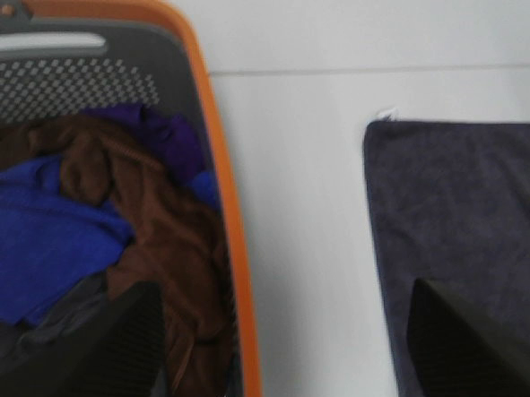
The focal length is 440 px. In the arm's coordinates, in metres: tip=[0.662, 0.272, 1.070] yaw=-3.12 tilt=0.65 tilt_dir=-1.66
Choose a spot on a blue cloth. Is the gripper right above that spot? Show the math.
Blue cloth: at (58, 241)
Spot straight below the gripper: (258, 319)
Gap right in the image ≈ -0.166 m
Gap up in the image ≈ 0.066 m
Image right, in the arm's axes = (cos(yaw), sin(yaw)) = (cos(-3.12), sin(-3.12)) = (-1.000, -0.022)
Image up, in the arm's axes = (-sin(yaw), cos(yaw)) = (0.022, -1.000)
Move = gap right × image right + gap up × image up = -0.166 × (-1.000, -0.022) + 0.066 × (0.022, -1.000) = (0.167, -0.062) m
Goal = tip + move = (0.662, 0.272) + (0.167, -0.062) = (0.829, 0.210) m
Distance to move = √(0.167² + (-0.062)²) = 0.178 m
Lined up (within 0.02 m)? 0.178 ≥ 0.02, so no
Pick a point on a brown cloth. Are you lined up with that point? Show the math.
Brown cloth: at (178, 250)
Spot straight below the gripper: (258, 319)
Gap right in the image ≈ -0.064 m
Gap up in the image ≈ 0.057 m
Image right, in the arm's axes = (cos(yaw), sin(yaw)) = (cos(-3.12), sin(-3.12)) = (-1.000, -0.022)
Image up, in the arm's axes = (-sin(yaw), cos(yaw)) = (0.022, -1.000)
Move = gap right × image right + gap up × image up = -0.064 × (-1.000, -0.022) + 0.057 × (0.022, -1.000) = (0.065, -0.056) m
Goal = tip + move = (0.662, 0.272) + (0.065, -0.056) = (0.727, 0.216) m
Distance to move = √(0.065² + (-0.056)²) = 0.086 m
Lined up (within 0.02 m)? 0.086 ≥ 0.02, so no
